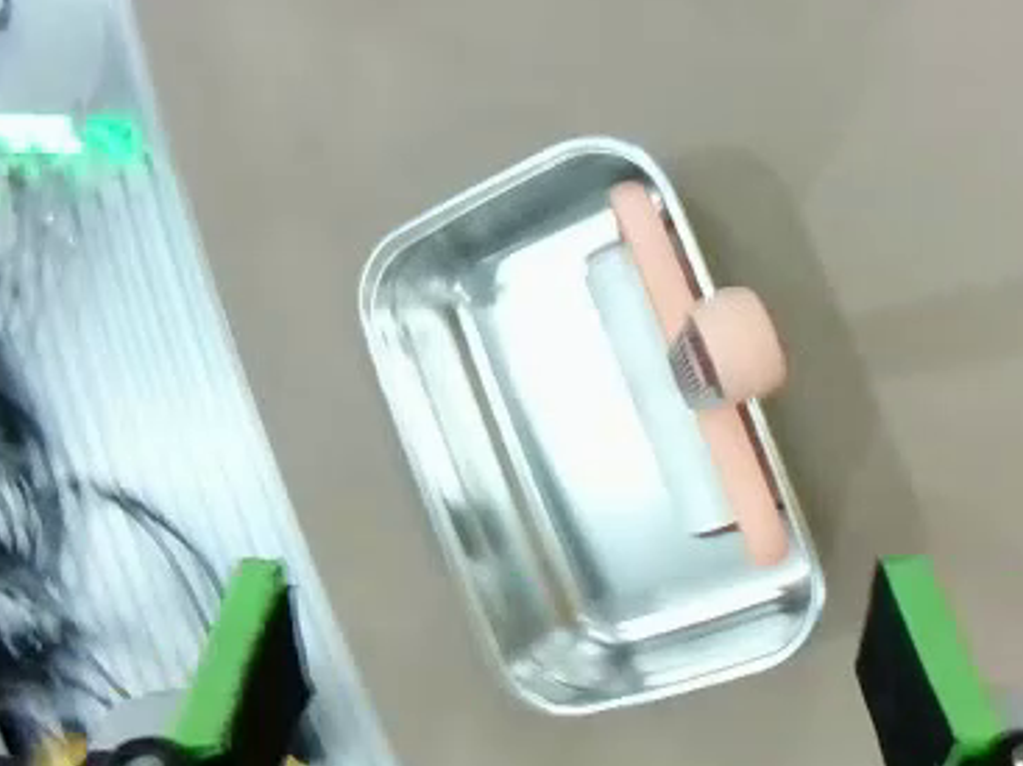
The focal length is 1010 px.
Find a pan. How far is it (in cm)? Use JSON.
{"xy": [419, 268], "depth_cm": 38.2}
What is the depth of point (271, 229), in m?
0.454
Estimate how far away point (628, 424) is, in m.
0.393
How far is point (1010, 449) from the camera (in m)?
0.339
